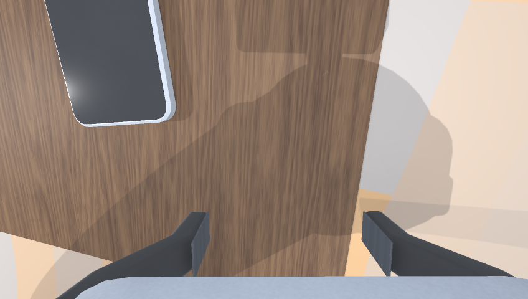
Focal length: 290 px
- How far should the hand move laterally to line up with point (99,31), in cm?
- 10.2 cm left, roughly.
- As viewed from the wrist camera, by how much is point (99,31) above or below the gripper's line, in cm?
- 9.6 cm up.
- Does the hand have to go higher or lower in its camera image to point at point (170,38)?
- The answer is up.
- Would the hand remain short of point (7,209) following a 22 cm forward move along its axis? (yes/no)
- no
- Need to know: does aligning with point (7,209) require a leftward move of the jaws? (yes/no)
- yes
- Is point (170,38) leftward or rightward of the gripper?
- Point (170,38)? left.
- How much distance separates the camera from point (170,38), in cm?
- It's 16.0 cm away.
